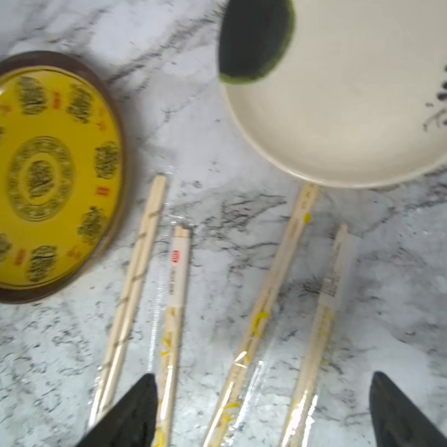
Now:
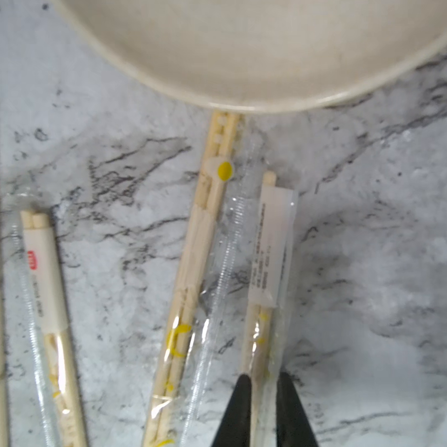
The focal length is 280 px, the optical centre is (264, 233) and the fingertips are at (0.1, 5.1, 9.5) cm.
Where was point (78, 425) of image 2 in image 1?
[170, 385]
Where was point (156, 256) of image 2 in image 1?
[252, 265]
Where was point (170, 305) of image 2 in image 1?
[256, 300]
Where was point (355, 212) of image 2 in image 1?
[385, 253]
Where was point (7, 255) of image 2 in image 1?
[155, 253]
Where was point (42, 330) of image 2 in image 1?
[167, 305]
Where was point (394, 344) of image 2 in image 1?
[409, 349]
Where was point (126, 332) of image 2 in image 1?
[221, 316]
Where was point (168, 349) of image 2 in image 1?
[250, 329]
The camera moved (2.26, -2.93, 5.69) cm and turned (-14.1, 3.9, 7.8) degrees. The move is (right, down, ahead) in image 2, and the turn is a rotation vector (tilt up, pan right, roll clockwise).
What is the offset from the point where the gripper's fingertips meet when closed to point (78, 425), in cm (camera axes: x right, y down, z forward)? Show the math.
In image 1: (170, 385)
Lens distortion: small
Without the rotation = (170, 385) rotated by (14.1, -3.9, -7.8) degrees = (174, 319)
Shift in y = 319 − 425 = -106 px
Pixels from centre = 319 − 233 = 86 px
Depth = (focal length × move down − pixels from centre × move ahead) / shift = (280 × (-2.93) − 86 × 5.69) / (-106) = (-820.4 − 489.34) / (-106) = -1309.74 / (-106) = 12.4 cm
Right of the camera ≈ -8.3 cm
Down from the camera ≈ 8.0 cm
Offset = (right, down, depth) − fingertips = (-8.3, 8.0, 12.4) − (0.1, 5.1, 9.5) = (-8.4, 2.9, 2.9) cm
Between the fingers? no
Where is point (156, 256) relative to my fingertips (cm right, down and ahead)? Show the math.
In image 1: (252, 265)
Lens distortion: small
Without the rotation = (252, 265) rotated by (14.1, -3.9, -7.8) degrees = (233, 199)
Shift in x = 233 − 156 = 77 px
Pixels from centre = 233 − 264 = -31 px
Depth = (focal length × move right − pixels from centre × move ahead) / shift = (280 × 2.26 − (-31) × 5.69) / 77 = (632.8 − (-176.39)) / 77 = 809.19 / 77 = 10.5 cm
Right of the camera = (x − centre x) × depth / focal length = (156 − 264) × 10.5 / 280 = -4.0 cm
Down from the camera = (y − centre y) × depth / focal length = (256 − 233) × 10.5 / 280 = 0.9 cm
Offset = (right, down, depth) − fingertips = (-4.0, 0.9, 10.5) − (0.1, 5.1, 9.5) = (-4.1, -4.2, 1.0) cm
Between the fingers? no
